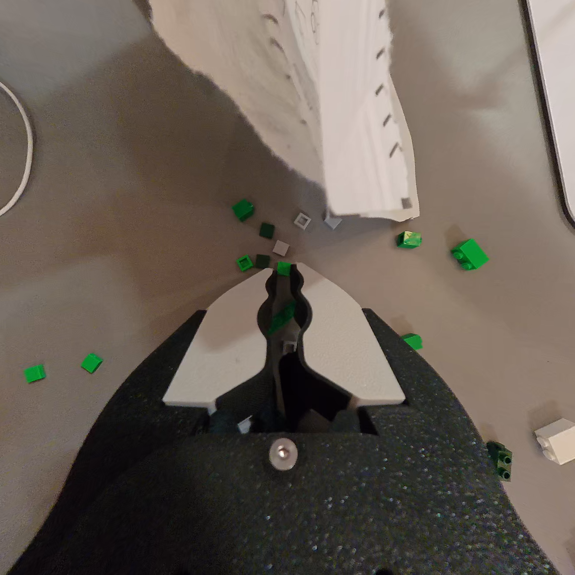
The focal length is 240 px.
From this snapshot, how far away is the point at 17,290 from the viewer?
143mm

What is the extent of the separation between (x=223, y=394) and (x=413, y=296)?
128 mm

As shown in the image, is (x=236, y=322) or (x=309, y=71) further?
(x=236, y=322)

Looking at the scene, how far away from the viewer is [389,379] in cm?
6.9

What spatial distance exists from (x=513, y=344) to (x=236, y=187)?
19.5 cm

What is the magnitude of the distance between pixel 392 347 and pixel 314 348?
0.083 ft

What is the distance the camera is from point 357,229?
14.9cm

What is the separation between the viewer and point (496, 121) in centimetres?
15.4

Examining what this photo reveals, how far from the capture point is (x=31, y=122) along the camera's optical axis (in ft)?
0.48

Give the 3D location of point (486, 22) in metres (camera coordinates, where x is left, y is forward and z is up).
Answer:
(-0.130, 0.157, 0.173)

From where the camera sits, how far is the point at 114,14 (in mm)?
153

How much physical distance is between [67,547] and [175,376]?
0.04m

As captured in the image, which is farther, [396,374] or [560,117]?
[560,117]

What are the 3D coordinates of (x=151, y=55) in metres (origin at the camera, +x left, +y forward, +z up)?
(0.085, 0.152, 0.146)

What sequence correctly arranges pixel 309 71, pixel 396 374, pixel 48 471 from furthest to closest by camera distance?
pixel 48 471
pixel 396 374
pixel 309 71

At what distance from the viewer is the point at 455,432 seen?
0.06 metres

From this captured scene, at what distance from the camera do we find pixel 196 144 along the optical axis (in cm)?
15.0

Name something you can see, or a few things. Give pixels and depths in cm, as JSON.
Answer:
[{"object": "white printed paper sheet", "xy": [358, 124], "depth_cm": 3.8}]
